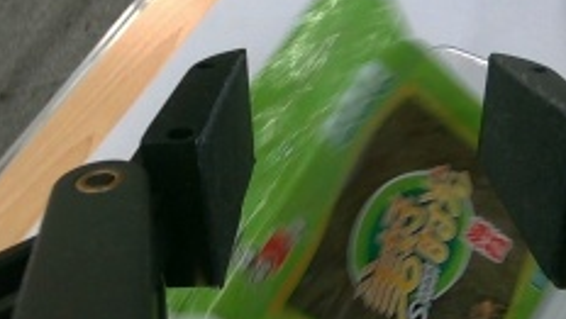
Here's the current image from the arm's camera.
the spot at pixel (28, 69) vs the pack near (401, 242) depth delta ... 109.5 centimeters.
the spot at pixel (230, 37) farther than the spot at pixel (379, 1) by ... 14.6 centimeters.
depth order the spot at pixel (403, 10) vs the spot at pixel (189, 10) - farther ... The spot at pixel (189, 10).
